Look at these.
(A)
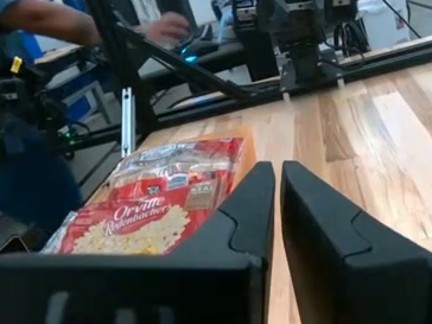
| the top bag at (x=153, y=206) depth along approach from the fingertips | 24 cm. |
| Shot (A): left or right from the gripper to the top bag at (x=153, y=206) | Left. |
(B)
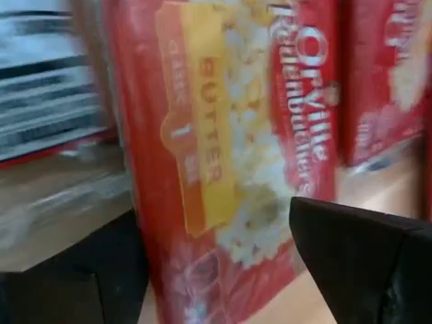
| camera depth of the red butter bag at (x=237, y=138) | 10 cm. |
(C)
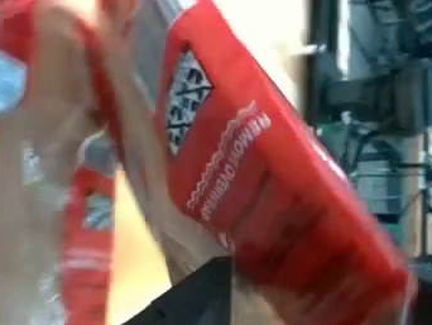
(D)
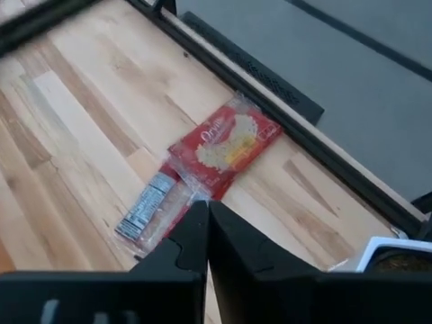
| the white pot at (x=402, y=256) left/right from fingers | Right: 21 cm. |
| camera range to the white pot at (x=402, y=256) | 28 cm. |
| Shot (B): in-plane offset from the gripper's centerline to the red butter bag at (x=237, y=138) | Right: 0 cm, up: 3 cm. |
